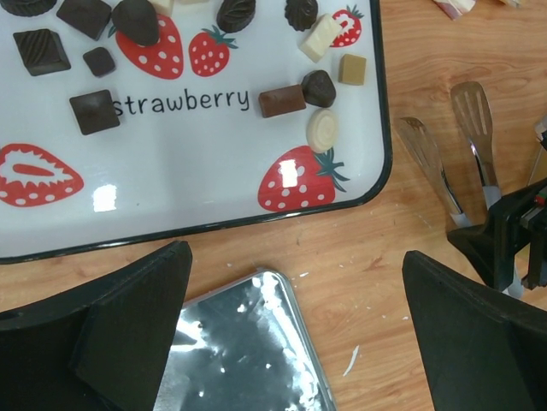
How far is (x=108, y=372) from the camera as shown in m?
0.090

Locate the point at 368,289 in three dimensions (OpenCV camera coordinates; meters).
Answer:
(0.095, 0.084, 0.362)

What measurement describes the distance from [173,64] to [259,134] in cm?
8.7

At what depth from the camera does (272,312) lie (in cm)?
33.5

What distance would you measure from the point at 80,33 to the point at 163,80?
0.212 ft

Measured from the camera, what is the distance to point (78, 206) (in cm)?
29.1

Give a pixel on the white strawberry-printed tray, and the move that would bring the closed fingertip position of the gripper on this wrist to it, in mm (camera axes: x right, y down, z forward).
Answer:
[185, 197], offset (-81, -27, 160)

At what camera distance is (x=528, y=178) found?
15.71 inches

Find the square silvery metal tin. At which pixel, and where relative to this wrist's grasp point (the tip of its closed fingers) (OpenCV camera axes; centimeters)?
(244, 342), offset (-3.4, 10.3, 18.4)

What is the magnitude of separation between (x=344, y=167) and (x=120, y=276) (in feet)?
0.867

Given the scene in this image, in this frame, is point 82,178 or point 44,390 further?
point 82,178

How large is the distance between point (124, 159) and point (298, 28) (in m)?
0.182

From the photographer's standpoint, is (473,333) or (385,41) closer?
(473,333)

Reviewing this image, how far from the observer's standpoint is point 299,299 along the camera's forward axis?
0.345 m

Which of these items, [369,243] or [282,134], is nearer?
[282,134]

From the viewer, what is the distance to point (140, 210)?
0.302 meters

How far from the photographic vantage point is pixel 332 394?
36.2 centimetres

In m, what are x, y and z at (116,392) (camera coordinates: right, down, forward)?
(-0.040, 0.047, 0.095)

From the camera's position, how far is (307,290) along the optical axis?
346mm
